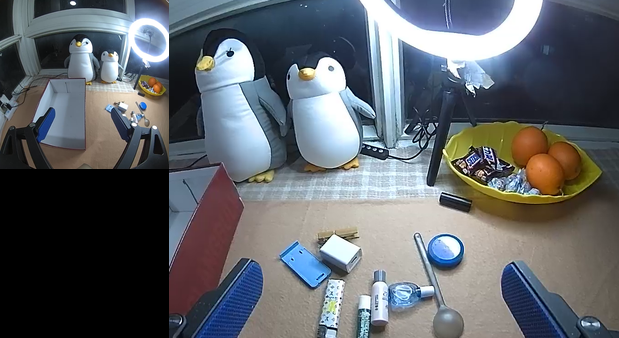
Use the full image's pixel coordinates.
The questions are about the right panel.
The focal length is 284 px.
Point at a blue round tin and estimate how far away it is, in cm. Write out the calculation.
Pixel: (445, 250)
Opposite edges: (426, 251), (464, 251)
Apparent size = 464 - 426 = 38 px
Actual size ≈ 5.1 cm
Distance from the camera = focal length × actual size / apparent size = 284 × 5.1 / 38 = 38.1 cm
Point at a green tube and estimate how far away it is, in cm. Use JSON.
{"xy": [363, 322], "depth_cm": 29.3}
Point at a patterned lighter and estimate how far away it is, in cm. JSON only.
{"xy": [330, 309], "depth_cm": 31.1}
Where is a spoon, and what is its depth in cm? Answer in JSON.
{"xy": [437, 292], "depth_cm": 32.5}
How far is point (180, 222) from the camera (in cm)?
43.9
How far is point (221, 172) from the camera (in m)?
0.399
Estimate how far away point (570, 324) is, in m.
0.062
